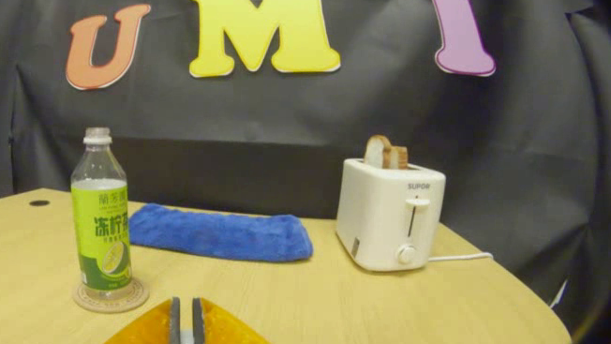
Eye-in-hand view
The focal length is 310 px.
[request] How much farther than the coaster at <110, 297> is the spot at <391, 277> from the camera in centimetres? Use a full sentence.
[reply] Depth-wise, the spot at <391, 277> exceeds the coaster at <110, 297> by 16.2 centimetres.
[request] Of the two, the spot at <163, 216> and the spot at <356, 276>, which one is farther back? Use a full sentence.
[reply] Depth comparison of the spot at <163, 216> and the spot at <356, 276>: the farther is the spot at <163, 216>.
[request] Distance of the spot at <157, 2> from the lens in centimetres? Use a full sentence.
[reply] The camera is separated from the spot at <157, 2> by 65.1 centimetres.
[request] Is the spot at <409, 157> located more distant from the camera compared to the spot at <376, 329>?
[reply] Yes.
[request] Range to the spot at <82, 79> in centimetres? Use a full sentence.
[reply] The z-distance from the camera to the spot at <82, 79> is 67.5 centimetres.
